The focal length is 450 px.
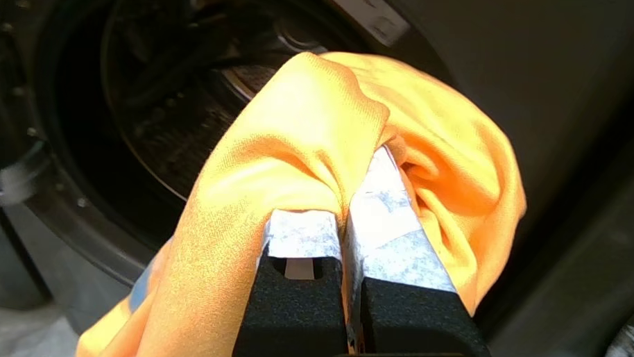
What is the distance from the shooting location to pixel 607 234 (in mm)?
412

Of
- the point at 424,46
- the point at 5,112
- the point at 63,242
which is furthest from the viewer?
the point at 63,242

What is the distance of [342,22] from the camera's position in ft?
1.209

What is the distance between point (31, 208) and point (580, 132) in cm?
65.0

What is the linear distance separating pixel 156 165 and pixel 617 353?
0.636 m

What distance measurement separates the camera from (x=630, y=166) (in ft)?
1.217

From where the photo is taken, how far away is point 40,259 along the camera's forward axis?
2.344ft

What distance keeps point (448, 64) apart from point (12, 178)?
50.8 centimetres

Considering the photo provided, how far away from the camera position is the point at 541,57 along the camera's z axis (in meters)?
0.315

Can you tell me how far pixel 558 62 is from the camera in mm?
315

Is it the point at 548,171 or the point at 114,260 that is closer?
the point at 548,171

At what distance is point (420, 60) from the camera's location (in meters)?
0.345

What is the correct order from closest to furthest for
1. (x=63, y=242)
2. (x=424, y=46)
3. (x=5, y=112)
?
(x=424, y=46) → (x=5, y=112) → (x=63, y=242)

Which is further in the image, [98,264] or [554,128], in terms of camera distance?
[98,264]

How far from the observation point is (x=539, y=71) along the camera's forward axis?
322 millimetres

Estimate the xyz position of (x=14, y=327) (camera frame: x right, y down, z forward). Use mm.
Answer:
(-621, 305, 904)

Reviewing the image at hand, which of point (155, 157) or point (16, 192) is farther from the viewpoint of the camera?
point (155, 157)

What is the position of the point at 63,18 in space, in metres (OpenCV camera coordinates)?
(-0.256, -0.161, 0.432)

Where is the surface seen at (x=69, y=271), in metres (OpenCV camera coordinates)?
(-0.400, 0.150, 0.714)

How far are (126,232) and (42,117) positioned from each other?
20.1 centimetres

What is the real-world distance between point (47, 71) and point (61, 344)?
0.656 meters

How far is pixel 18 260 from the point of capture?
0.803 m

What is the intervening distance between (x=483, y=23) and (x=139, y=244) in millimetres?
550
